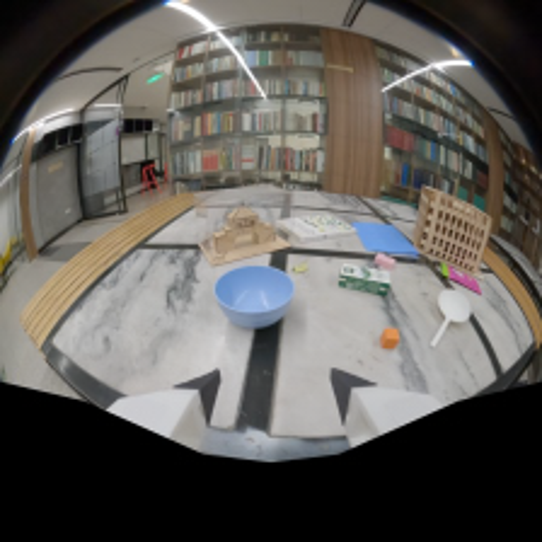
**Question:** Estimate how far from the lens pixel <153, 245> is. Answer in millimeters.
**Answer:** 735

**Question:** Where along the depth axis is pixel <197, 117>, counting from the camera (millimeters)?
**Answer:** 1953

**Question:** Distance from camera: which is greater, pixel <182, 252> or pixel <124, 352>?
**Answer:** pixel <182, 252>

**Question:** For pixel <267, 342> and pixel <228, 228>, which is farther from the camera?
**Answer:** pixel <228, 228>

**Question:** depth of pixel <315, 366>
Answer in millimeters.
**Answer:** 318

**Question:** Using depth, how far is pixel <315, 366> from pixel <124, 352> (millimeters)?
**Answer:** 354

